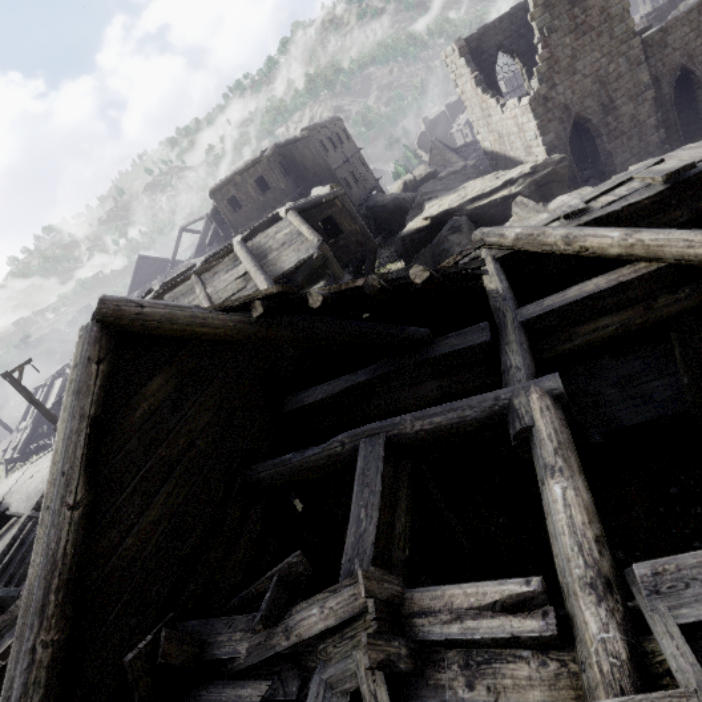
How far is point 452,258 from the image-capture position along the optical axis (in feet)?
19.2

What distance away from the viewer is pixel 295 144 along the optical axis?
1016 inches

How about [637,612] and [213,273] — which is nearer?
[637,612]

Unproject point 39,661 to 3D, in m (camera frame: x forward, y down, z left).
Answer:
(3.85, 2.62, 2.65)

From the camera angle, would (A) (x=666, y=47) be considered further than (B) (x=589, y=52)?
Yes

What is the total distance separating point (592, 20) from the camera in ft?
59.1

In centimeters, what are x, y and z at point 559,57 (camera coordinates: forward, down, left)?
(1836, -1342, -950)

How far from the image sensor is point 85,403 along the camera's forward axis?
4.86 meters

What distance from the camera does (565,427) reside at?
4.26 m

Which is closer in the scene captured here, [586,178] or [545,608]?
[545,608]

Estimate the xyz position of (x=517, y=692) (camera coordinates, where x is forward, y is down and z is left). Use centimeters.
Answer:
(293, 221, -109)

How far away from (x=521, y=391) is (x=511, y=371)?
0.43m

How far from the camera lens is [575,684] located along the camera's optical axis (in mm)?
2794

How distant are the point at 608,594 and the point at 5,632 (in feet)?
51.5

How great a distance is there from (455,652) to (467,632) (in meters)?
0.20

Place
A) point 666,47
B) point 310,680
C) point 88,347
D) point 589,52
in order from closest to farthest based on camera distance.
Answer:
1. point 310,680
2. point 88,347
3. point 589,52
4. point 666,47

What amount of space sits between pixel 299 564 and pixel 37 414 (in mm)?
38338

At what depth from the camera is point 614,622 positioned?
9.02ft

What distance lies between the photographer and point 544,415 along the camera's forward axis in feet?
14.2

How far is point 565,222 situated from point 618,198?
1107 millimetres

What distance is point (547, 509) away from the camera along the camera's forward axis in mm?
3654

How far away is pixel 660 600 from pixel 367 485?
113 inches

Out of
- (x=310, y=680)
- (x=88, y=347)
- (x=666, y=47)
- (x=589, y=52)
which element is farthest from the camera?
(x=666, y=47)
